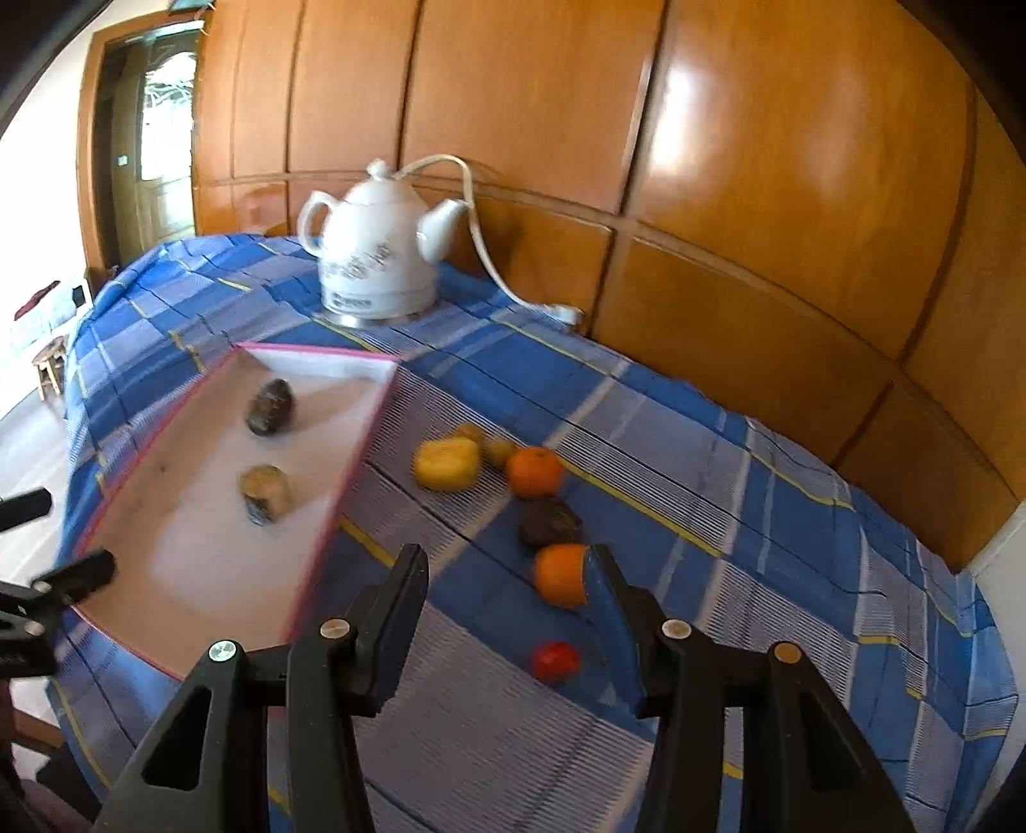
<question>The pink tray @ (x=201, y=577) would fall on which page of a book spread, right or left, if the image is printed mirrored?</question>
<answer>Right.</answer>
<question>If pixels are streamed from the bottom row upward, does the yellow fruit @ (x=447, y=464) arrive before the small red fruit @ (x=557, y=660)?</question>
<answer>No.</answer>
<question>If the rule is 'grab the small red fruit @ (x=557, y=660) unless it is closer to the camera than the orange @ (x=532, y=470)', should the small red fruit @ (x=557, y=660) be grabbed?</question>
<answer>No.</answer>
